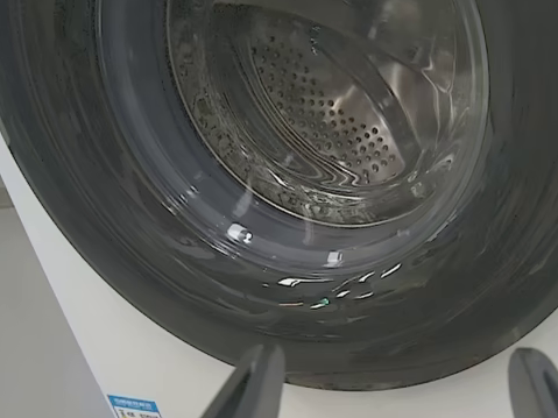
> What is the depth value of the spot at (345, 50) in metres? Format: JSON
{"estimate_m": 0.422}
> The spot at (234, 303) and the spot at (468, 137): which one is nearer to the camera? Format: JSON
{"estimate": "spot at (468, 137)"}
> Under 0.4 m from the camera, the spot at (322, 213)? Format: JSON
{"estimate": false}
> Could you figure out which of the spot at (190, 61) and the spot at (475, 331) is farther away? Format: JSON
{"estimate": "spot at (190, 61)"}
> Estimate the distance from the camera to the spot at (313, 331). Measure in metres. Format: JSON
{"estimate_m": 0.450}
> What's the length of the vector from the spot at (475, 331) to the spot at (190, 61) in metres? Format: JSON
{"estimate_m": 0.298}
